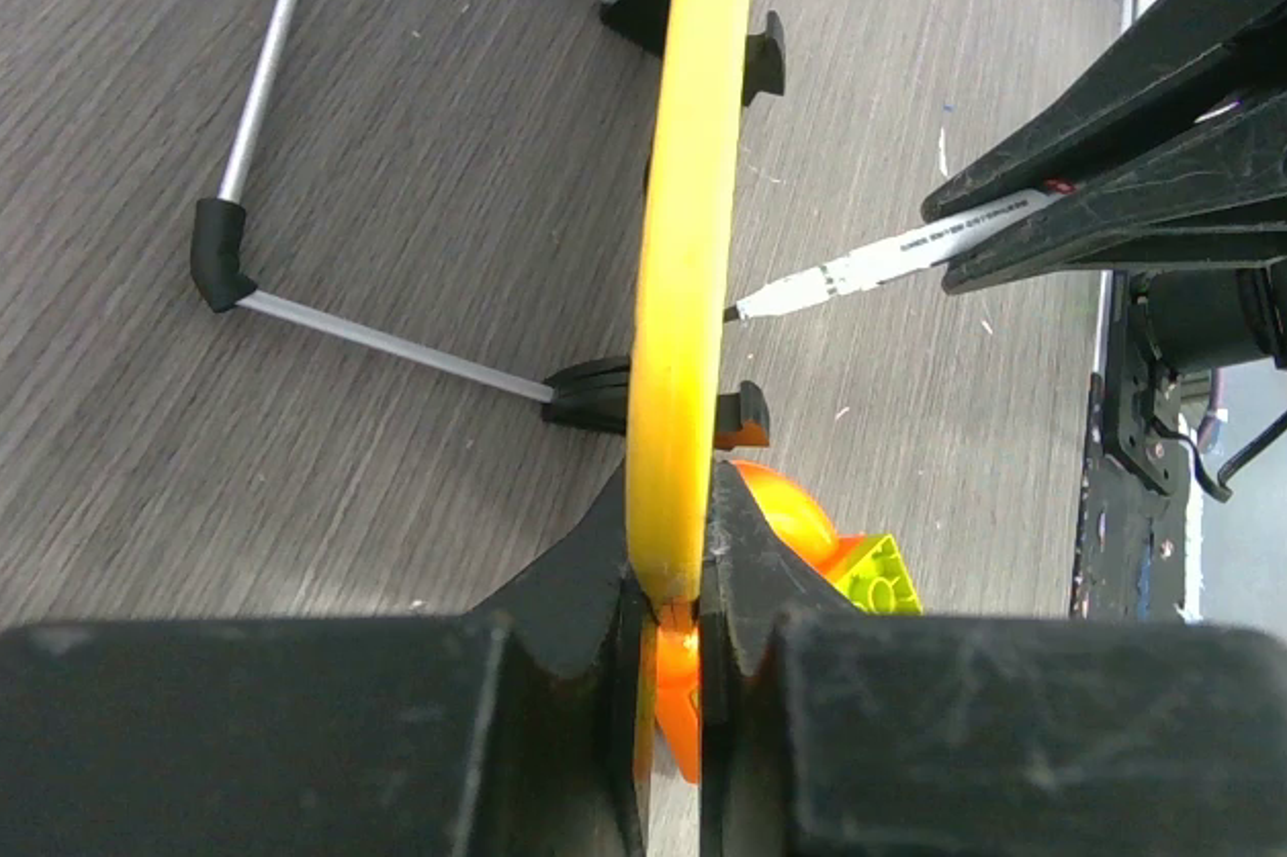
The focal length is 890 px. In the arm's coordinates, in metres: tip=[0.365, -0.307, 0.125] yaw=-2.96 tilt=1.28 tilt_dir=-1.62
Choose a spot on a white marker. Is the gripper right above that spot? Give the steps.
White marker: pixel (938, 242)
Going straight down, the gripper lands at: (426, 544)
Gap right in the image ≈ 0.067 m
Gap up in the image ≈ 0.061 m
Image right, in the arm's axes = (cos(yaw), sin(yaw)) = (cos(-2.96), sin(-2.96)) = (-0.984, -0.181)
Image up, in the arm's axes = (-sin(yaw), cos(yaw)) = (0.181, -0.984)
Move = gap right × image right + gap up × image up = 0.067 × (-0.984, -0.181) + 0.061 × (0.181, -0.984) = (-0.055, -0.072) m
Target = tip + move = (0.365, -0.307) + (-0.055, -0.072) = (0.310, -0.379) m
Length of the move = √((-0.055)² + (-0.072)²) = 0.091 m
Lined up (within 0.02 m)? 0.091 ≥ 0.02, so no
